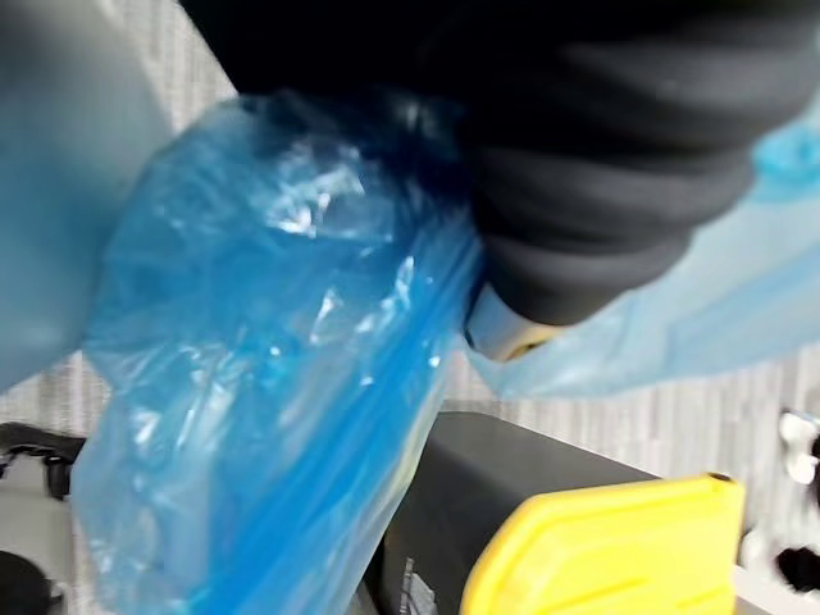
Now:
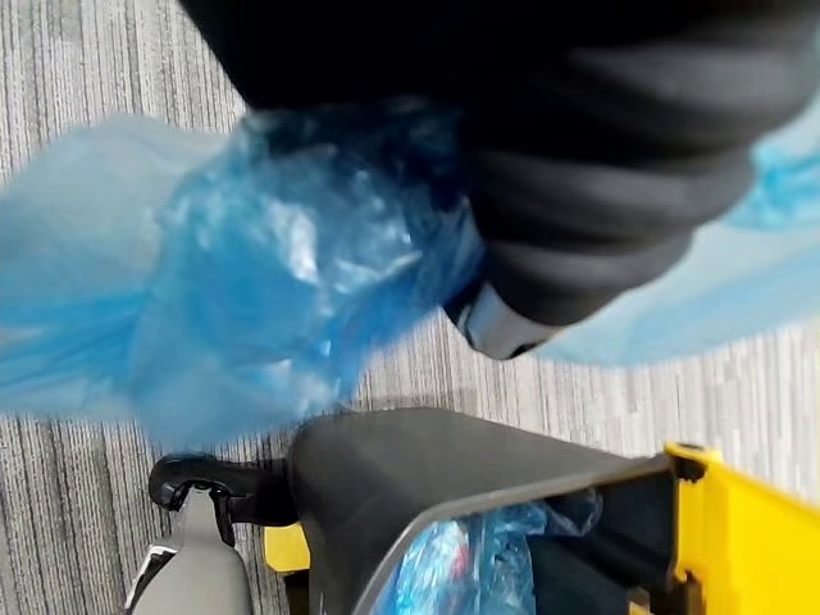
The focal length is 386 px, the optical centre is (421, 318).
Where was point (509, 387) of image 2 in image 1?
[548, 405]
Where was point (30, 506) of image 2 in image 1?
hidden
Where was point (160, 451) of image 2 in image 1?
hidden
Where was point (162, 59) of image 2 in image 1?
hidden
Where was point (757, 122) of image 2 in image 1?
on the gripper
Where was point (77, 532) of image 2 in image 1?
hidden
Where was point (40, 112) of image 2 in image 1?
hidden
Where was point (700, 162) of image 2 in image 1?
on the gripper
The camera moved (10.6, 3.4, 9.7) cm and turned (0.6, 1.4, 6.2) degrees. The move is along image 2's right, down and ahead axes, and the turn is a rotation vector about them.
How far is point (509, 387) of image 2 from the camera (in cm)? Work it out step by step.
In image 1: (548, 405)
Lens distortion: small
With the camera's turn undone = (548, 405) rotated by (-0.6, -1.4, -6.2) degrees = (547, 395)
Parallax in x = 547 - 509 = 38 px
Pixels from centre = 547 - 421 = 126 px
Depth = (focal length * move right - pixels from centre * move ahead) / parallax = (386 * 10.6 - 126 * 9.7) / 38 = (4091.6 - 1222.2) / 38 = 2869.4 / 38 = 75.5 cm
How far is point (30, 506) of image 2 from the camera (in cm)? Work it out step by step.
In image 1: hidden, so can't triangulate
Depth: about 47.9 cm
